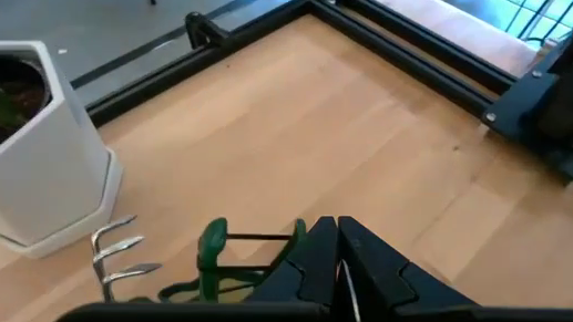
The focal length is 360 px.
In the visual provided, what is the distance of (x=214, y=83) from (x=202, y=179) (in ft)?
0.48

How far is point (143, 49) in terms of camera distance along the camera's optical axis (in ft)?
6.10

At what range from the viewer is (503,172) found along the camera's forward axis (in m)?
0.37

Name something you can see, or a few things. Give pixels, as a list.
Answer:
- fork (105,280)

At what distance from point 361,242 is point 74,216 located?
12.37 inches

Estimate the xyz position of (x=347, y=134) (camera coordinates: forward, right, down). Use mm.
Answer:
(409, 70, -30)

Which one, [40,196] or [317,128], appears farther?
[317,128]

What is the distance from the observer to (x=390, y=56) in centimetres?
47.3

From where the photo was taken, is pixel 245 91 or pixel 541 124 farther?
pixel 245 91

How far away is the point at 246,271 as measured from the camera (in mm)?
315

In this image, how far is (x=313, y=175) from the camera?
0.38 metres

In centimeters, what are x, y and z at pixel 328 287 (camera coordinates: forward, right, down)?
(6.3, 0.8, 2.3)

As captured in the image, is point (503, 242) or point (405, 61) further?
point (405, 61)

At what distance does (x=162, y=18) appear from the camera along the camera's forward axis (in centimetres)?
202.5

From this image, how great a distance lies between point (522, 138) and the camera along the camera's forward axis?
36.6cm

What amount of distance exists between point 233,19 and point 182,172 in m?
1.83

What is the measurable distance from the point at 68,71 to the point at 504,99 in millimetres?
1931

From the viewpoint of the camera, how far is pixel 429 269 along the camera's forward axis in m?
0.31
